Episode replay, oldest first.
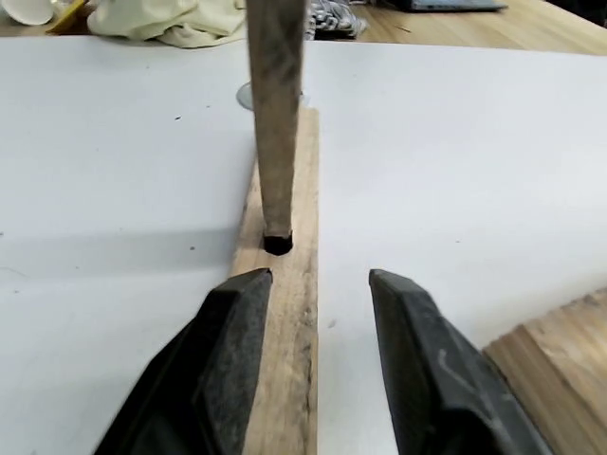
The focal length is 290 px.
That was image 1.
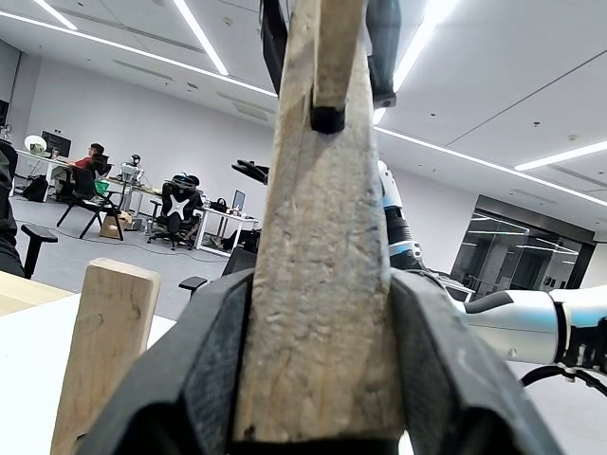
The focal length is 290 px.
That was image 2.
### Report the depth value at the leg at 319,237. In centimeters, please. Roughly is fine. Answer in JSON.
{"result_cm": 9}

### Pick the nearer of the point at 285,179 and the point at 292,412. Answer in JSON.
{"result": "point at 292,412"}

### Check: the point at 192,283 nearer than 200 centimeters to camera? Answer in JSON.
{"result": true}

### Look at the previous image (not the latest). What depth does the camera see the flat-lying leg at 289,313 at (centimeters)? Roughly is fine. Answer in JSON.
{"result_cm": 11}

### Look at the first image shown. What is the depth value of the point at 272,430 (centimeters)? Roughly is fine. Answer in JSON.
{"result_cm": 8}

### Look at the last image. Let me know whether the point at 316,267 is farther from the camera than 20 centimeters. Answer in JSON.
{"result": false}

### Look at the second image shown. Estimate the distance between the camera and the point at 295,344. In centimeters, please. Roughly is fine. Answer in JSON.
{"result_cm": 8}

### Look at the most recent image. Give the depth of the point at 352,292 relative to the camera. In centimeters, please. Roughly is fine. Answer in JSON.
{"result_cm": 8}

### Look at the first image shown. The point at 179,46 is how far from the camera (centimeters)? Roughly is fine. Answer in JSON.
{"result_cm": 29}

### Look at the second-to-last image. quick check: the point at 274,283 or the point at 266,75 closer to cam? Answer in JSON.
{"result": "point at 266,75"}

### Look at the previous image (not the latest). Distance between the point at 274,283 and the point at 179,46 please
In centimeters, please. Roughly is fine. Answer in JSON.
{"result_cm": 31}

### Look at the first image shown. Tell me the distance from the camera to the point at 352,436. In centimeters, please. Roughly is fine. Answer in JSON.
{"result_cm": 10}

